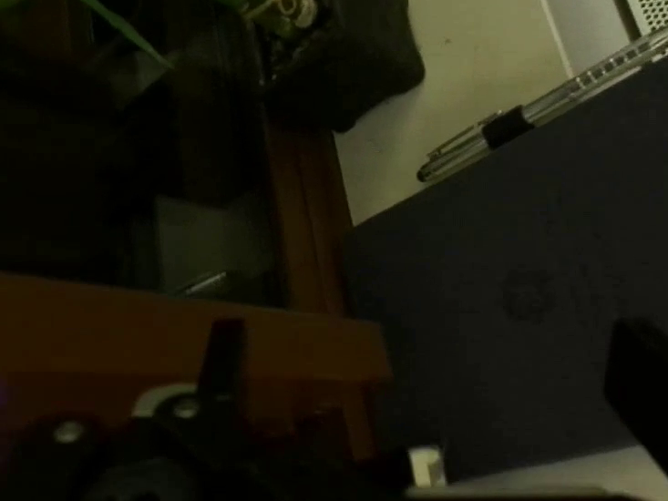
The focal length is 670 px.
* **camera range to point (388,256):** 35 cm
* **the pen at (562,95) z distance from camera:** 30 cm
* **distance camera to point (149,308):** 21 cm
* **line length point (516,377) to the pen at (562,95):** 13 cm
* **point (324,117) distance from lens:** 39 cm
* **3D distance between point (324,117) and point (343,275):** 9 cm
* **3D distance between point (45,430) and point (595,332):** 23 cm
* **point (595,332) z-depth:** 28 cm
